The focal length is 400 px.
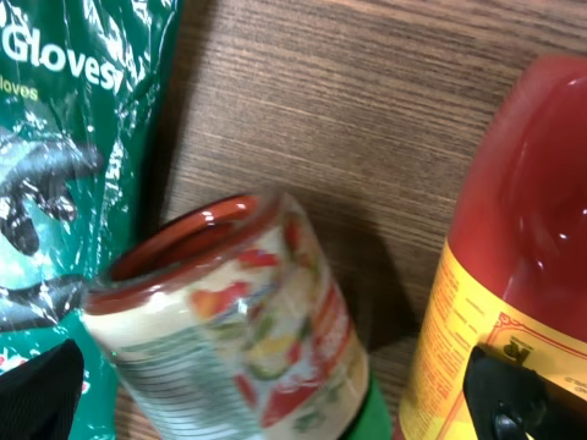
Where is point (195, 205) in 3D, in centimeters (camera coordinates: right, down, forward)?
(-3.7, -0.5, 14.5)

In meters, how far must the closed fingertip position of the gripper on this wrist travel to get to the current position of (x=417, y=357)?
0.047

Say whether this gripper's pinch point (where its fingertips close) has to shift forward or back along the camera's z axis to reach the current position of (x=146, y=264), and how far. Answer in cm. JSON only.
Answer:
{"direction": "forward", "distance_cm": 1.8}

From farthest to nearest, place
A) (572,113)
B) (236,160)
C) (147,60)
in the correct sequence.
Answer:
(236,160) → (147,60) → (572,113)

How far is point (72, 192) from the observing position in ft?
0.429

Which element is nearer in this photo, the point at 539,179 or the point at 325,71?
the point at 539,179

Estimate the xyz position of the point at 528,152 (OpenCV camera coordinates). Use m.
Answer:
(0.050, -0.014, 0.086)

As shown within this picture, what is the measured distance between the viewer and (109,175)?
0.128 metres

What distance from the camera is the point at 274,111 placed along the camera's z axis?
5.10 inches

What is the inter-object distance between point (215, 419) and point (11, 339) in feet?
0.376

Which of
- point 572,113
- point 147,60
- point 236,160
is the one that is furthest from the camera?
point 236,160

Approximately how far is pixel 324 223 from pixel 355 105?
4.1cm

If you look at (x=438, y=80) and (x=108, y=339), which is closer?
(x=108, y=339)

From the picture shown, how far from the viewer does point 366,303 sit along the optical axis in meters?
0.153

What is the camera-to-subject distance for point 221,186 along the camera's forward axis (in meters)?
0.141

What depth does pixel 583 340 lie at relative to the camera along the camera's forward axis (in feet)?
0.269

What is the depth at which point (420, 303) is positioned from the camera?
15.0cm

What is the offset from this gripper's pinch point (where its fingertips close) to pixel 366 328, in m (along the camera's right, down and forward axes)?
(0.033, 0.008, 0.062)

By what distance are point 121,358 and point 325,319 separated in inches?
1.94

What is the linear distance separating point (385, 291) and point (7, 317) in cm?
14.8

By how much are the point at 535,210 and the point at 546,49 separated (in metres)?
0.060

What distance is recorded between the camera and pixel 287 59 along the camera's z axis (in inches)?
4.85

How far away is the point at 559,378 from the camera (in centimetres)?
8.7

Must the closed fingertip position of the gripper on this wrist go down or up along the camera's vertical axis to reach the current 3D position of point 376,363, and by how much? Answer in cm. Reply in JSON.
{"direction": "down", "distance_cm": 2.4}

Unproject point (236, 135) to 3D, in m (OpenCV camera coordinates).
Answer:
(-0.019, -0.029, 0.134)

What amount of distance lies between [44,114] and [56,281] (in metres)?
0.062

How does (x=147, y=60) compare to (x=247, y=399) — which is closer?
(x=247, y=399)
